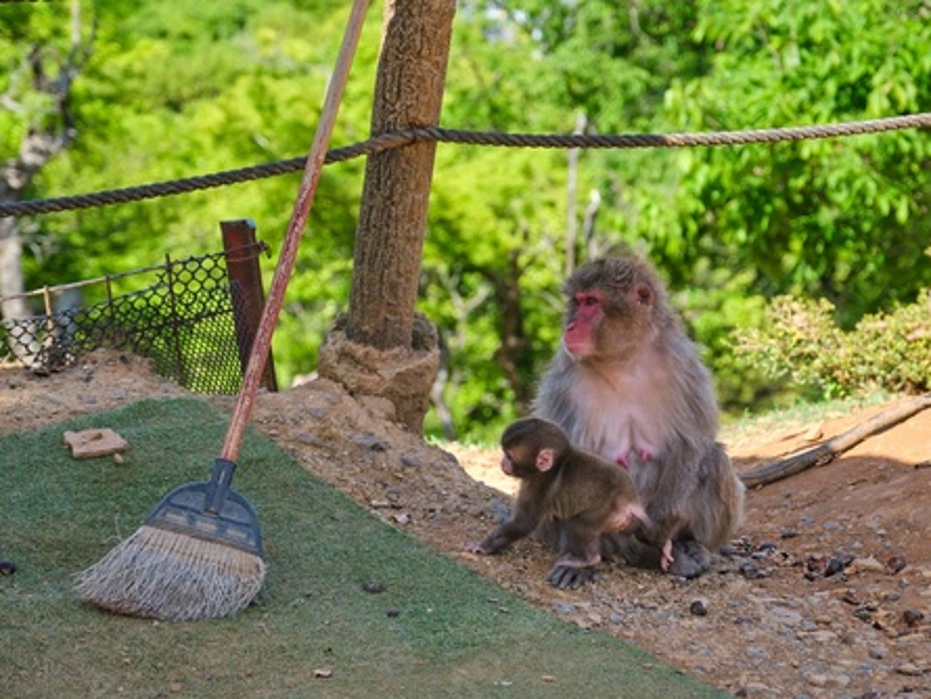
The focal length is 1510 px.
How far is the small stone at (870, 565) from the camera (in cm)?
553.1
